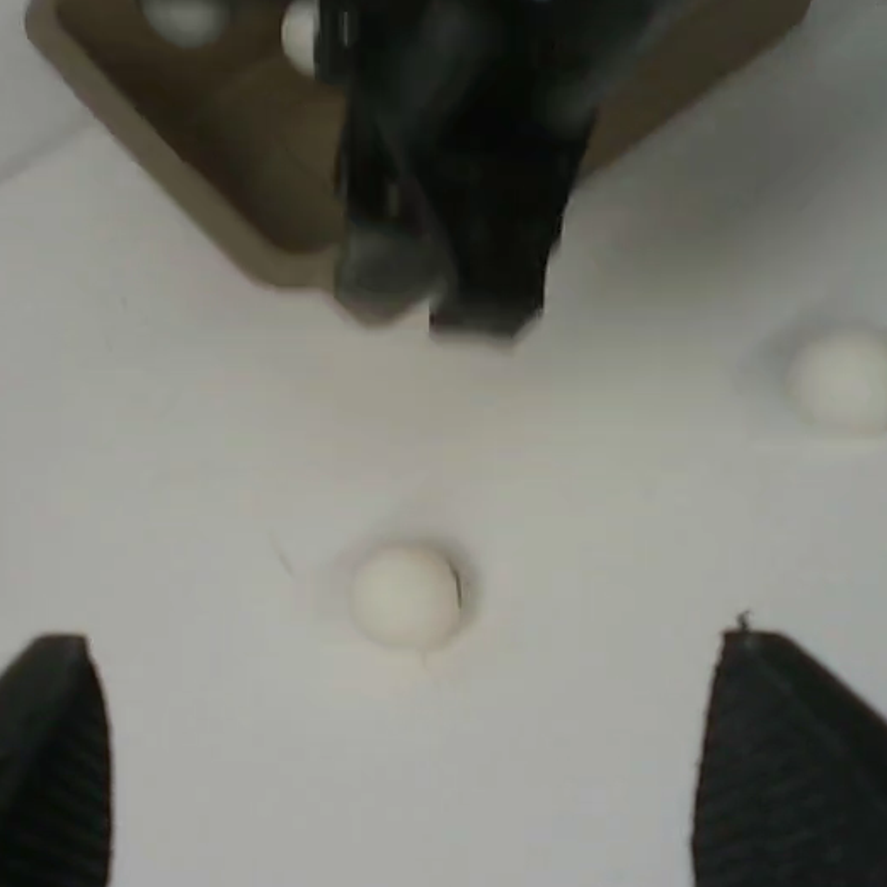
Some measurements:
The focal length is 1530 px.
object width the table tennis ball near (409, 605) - 0.04 metres
